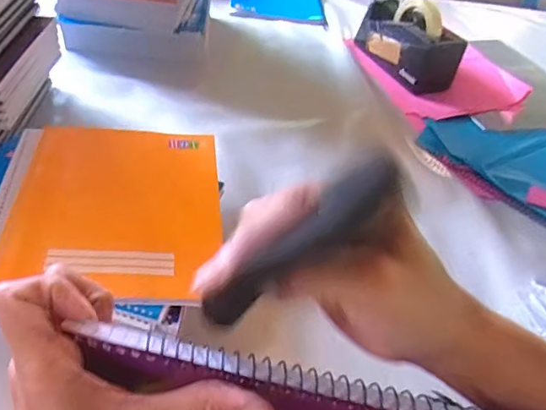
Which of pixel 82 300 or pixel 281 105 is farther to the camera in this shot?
pixel 281 105

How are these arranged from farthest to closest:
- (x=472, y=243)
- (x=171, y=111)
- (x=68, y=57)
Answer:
(x=68, y=57) > (x=171, y=111) > (x=472, y=243)

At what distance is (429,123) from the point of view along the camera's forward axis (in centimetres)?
79.8

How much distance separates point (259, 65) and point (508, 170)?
0.422 m

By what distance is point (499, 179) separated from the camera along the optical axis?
70.6 centimetres

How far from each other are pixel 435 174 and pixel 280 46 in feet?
1.292

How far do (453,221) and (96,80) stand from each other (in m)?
0.552

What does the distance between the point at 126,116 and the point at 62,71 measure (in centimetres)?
16.1

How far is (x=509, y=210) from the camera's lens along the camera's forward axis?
66.8 centimetres

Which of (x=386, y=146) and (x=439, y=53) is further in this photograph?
(x=439, y=53)

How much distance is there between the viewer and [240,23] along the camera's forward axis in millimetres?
984

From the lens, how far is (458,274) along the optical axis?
1.921ft

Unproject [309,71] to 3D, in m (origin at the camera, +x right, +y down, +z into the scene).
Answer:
(0.060, -0.230, 0.877)

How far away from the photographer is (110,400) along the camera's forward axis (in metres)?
0.200

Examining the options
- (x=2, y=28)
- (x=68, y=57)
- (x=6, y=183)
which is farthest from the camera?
(x=68, y=57)

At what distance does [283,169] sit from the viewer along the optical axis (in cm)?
67.3

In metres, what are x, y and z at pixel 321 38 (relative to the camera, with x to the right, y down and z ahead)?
(0.089, -0.317, 0.974)

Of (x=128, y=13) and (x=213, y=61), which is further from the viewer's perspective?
(x=213, y=61)

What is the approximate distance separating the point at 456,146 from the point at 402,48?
216 mm

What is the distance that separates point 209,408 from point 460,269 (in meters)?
0.448

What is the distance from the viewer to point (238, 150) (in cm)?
68.5

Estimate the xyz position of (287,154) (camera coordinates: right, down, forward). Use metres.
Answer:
(0.018, -0.069, 0.689)

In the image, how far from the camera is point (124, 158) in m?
0.531
